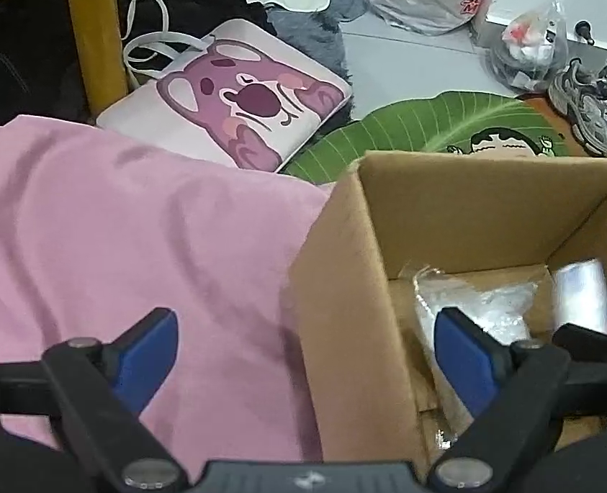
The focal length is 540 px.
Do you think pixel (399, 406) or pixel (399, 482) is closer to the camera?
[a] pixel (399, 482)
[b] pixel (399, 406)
[a] pixel (399, 482)
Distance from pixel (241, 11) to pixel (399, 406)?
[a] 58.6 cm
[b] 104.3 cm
[b] 104.3 cm
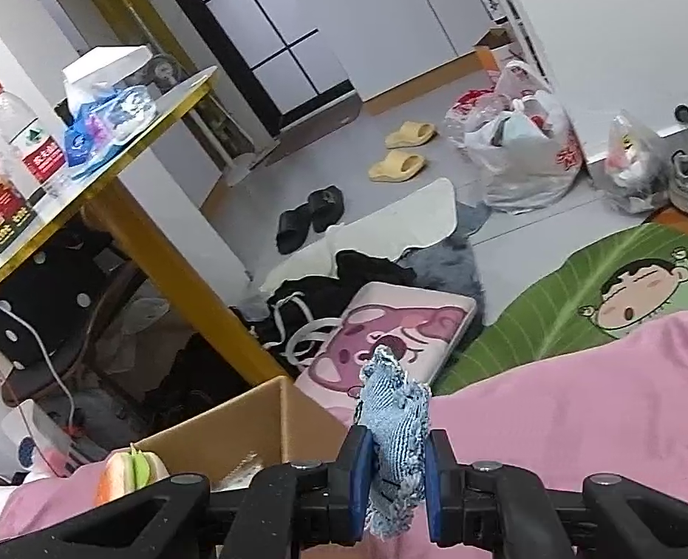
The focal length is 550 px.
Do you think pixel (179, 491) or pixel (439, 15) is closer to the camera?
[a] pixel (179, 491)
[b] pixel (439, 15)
[a] pixel (179, 491)
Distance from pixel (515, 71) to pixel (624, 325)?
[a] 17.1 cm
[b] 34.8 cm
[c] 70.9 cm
[c] 70.9 cm
